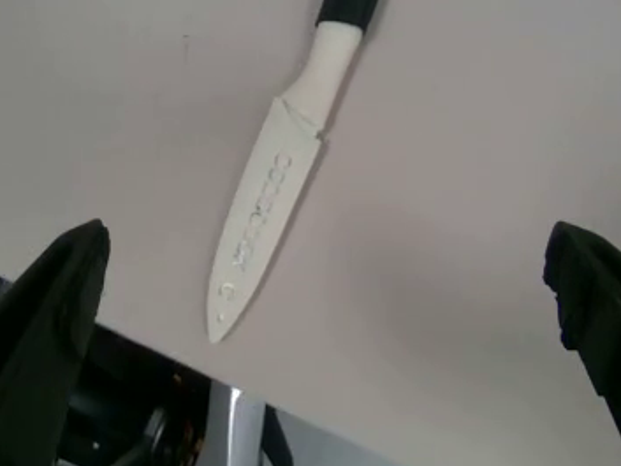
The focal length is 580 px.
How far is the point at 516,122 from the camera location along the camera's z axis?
0.856 feet

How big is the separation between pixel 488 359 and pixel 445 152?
97mm

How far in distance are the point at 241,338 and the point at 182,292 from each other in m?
0.04

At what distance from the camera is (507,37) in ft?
0.85

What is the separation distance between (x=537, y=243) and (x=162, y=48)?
19.4cm

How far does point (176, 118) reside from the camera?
268mm

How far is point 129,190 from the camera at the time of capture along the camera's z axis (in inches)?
10.66

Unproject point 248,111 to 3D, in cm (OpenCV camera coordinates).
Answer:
(-2.9, -5.6, 26.6)

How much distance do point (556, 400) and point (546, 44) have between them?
0.16 metres

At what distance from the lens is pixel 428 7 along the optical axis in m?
0.26

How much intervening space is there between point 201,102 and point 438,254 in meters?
0.13

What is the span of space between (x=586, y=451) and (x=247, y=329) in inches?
6.61

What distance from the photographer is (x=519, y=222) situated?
263mm

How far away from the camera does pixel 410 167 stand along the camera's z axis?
0.865 ft

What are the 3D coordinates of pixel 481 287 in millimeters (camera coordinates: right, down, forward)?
(77, 25, 265)

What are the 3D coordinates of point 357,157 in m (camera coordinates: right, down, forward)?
(0.021, -0.034, 0.264)

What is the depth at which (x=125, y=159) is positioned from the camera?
27.0 centimetres

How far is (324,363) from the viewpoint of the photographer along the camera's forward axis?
10.66 inches
